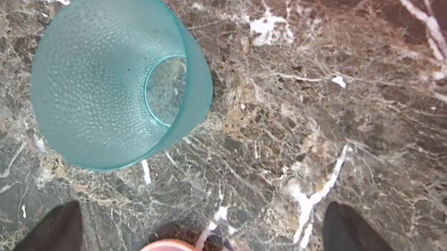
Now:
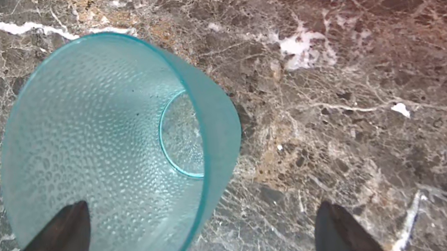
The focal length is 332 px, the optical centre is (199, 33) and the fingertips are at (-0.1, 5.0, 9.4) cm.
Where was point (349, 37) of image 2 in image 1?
[304, 22]
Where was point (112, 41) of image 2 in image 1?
out of view
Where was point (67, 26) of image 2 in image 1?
out of view
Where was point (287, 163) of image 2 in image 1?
[248, 119]
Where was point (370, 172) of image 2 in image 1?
[311, 129]
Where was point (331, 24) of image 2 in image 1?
[292, 11]
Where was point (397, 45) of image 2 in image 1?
[340, 31]
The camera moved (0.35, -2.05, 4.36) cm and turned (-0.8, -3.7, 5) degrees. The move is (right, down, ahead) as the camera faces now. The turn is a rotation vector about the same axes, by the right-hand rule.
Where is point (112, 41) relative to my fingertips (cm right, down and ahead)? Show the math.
In image 1: out of view, so can't triangulate
Estimated depth ≈ 12.1 cm
Right of the camera = (x - centre x) * depth / focal length = (112 - 199) * 12.1 / 332 = -3.2 cm
Down from the camera = (y - centre y) * depth / focal length = (41 - 33) * 12.1 / 332 = 0.3 cm
From the fingertips = (right, down, depth) - fingertips = (-3.2, 0.3, 12.1) - (-0.1, 5.0, 9.4) = (-3.1, -4.7, 2.7) cm
Between the fingers? no
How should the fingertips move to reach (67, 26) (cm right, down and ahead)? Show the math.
In image 1: out of view, so can't triangulate
Estimated depth ≈ 26.2 cm
Right of the camera = (x - centre x) * depth / focal length = (67 - 199) * 26.2 / 332 = -10.4 cm
Down from the camera = (y - centre y) * depth / focal length = (26 - 33) * 26.2 / 332 = -0.6 cm
From the fingertips = (right, down, depth) - fingertips = (-10.4, -0.6, 26.2) - (-0.1, 5.0, 9.4) = (-10.3, -5.6, 16.8) cm
Between the fingers? no
